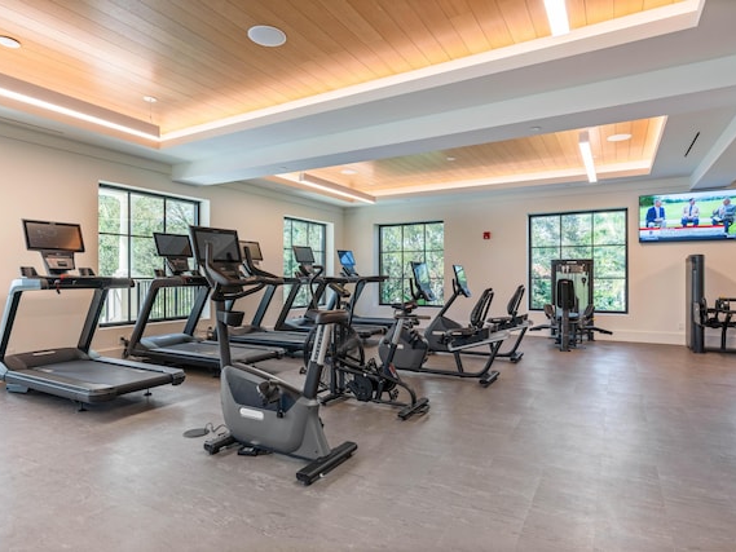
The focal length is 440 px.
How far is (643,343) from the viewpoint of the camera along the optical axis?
770cm

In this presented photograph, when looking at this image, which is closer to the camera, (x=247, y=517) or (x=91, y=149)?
(x=247, y=517)

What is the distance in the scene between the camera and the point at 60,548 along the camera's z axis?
1.98 meters

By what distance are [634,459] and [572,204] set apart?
6543mm

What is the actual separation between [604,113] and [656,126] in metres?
2.16

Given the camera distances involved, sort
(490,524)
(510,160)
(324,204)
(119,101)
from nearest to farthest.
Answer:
1. (490,524)
2. (119,101)
3. (510,160)
4. (324,204)

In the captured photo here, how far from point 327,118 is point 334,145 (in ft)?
1.92

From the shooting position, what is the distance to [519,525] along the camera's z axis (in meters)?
2.11

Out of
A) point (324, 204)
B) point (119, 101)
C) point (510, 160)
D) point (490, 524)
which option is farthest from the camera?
point (324, 204)

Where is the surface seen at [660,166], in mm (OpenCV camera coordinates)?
(4465, -1678, 6582)

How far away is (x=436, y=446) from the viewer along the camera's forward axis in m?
3.13

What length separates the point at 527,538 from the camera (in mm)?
2005

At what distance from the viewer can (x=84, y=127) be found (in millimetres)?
5137

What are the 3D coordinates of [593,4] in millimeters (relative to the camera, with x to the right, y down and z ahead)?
(1575, -1899, 3026)

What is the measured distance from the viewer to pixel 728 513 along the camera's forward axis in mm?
2180

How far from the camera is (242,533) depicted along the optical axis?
6.83ft

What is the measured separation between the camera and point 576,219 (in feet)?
28.2

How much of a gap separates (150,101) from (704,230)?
850 cm

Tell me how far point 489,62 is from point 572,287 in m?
4.98

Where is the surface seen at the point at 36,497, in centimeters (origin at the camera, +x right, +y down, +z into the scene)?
(-180, 121, 244)

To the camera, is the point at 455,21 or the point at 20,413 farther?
the point at 20,413

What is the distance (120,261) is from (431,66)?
5.12 m

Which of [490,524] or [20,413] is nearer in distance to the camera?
[490,524]
